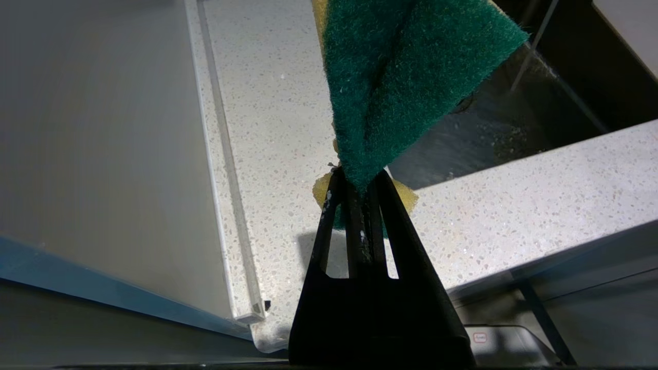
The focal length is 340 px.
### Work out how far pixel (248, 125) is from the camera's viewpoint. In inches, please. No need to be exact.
approximately 15 inches

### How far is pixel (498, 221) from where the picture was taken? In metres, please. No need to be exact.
approximately 0.31 metres

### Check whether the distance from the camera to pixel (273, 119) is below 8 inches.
no

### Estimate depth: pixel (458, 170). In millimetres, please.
approximately 584 millimetres

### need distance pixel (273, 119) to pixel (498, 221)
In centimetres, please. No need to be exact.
approximately 25 centimetres

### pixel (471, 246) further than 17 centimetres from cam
yes

